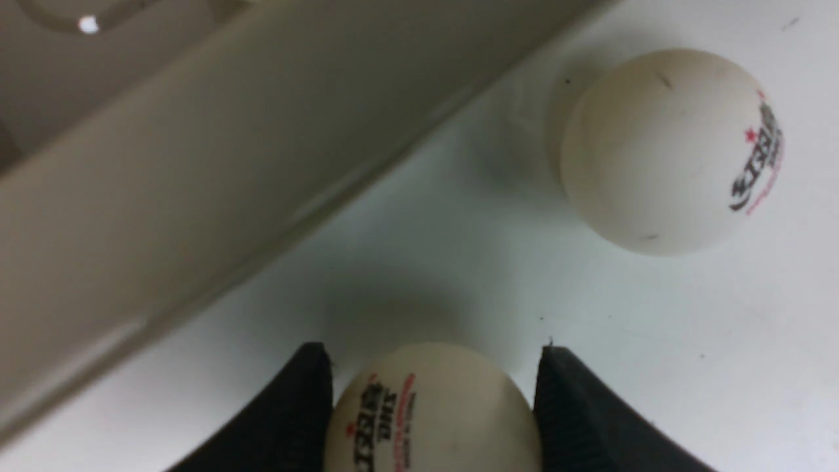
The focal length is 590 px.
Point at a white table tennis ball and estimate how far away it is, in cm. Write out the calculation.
Location: (671, 156)
Endpoints: (600, 79), (742, 222)
Size in pixels = √((742 - 600)² + (222 - 79)²) = 202 px
True size ≈ 3.6 cm
Distance = focal length · true size / size in pixels = 590 · 3.6 / 202 = 10.5 cm
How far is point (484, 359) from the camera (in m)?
0.105
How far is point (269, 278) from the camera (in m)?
0.128
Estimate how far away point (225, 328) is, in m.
0.127
